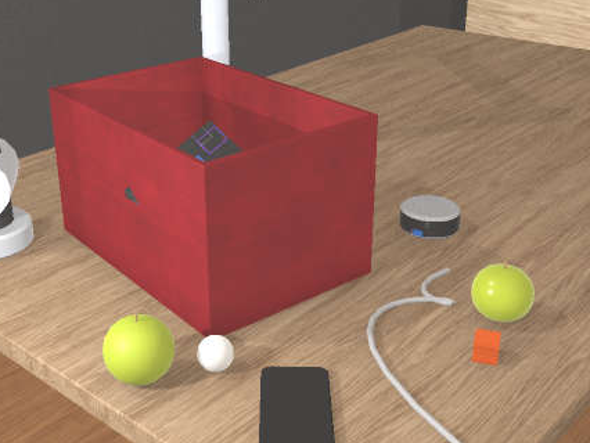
How far back from the lens is the cube @ (486, 346)? Tell me briefly.
Around 94.0 cm.
Please tell me the depth of the ball @ (215, 353) as seen from the camera. Tell me briefly.
Roughly 90.2 cm from the viewpoint.
Where along the depth axis is the spot at (61, 154), counting from the camera? Tell me briefly.
Looks like 116.9 cm.
Measure how far the spot at (305, 263) and the ball @ (215, 353) are from each other. Tell me briefly.
Roughly 19.1 cm in a straight line.
Find the difference in distance from the camera, the spot at (367, 220) versus the spot at (144, 357). Tell me briefly.
About 22.8 cm.
Of the phone @ (295, 418) and the spot at (261, 281), which sits deeper in the scene? Tell me briefly.
The spot at (261, 281) is further.
What depth does the camera see the spot at (255, 277) at? Tell me briefly.
I'd estimate 99.1 cm.
I'd like the distance from the camera to the spot at (305, 263). Tell me briefly.
104.0 cm.
